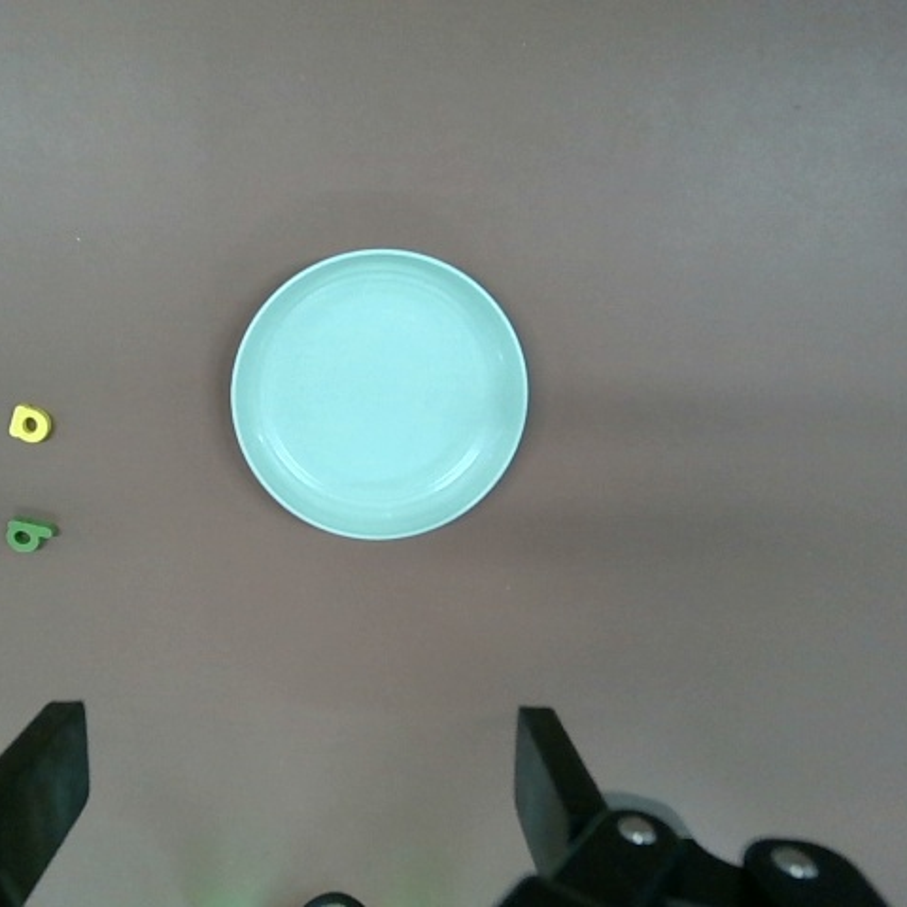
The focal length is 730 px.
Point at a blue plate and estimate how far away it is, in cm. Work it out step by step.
Pixel: (378, 395)
Endpoints: (233, 394), (526, 394)
Size in pixels = 526 - 233 = 293 px
Real size ≈ 19.7 cm
Depth = focal length · real size / size in pixels = 730 · 19.7 / 293 = 49.1 cm
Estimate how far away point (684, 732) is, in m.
0.60
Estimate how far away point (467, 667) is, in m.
0.58
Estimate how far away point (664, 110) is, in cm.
46.5
